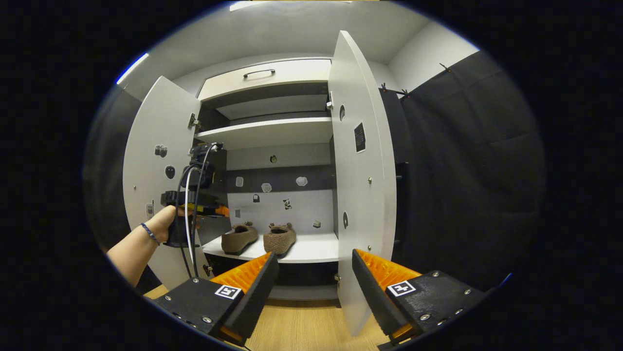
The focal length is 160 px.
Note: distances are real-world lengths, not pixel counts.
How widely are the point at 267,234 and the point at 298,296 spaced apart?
1.009ft

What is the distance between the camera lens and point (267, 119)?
73.4cm

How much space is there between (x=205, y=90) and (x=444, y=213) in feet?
4.48

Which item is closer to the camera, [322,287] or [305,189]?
[322,287]

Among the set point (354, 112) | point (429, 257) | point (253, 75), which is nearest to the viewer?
point (354, 112)

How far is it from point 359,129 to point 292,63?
528mm

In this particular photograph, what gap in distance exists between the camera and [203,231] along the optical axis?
1.501 feet

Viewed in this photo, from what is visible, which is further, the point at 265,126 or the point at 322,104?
the point at 322,104

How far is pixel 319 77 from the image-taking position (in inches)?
17.65

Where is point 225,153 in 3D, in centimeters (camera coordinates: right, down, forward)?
(-44.4, -15.1, 69.8)

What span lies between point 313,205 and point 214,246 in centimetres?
47.8

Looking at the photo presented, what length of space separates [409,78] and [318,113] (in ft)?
4.72

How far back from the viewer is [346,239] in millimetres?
307

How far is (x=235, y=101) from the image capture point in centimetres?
52.4

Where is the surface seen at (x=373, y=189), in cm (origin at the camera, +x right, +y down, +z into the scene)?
(7.2, 1.4, 17.5)

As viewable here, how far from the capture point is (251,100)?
1.776 ft

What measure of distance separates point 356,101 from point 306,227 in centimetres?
64.7

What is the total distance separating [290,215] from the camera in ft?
2.32

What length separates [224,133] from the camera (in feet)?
1.54

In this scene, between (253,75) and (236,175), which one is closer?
(253,75)

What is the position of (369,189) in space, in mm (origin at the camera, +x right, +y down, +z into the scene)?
(72, 15, 187)

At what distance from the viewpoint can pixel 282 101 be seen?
59.7 centimetres

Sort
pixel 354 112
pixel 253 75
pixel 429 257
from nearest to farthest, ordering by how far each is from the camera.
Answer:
pixel 354 112
pixel 253 75
pixel 429 257
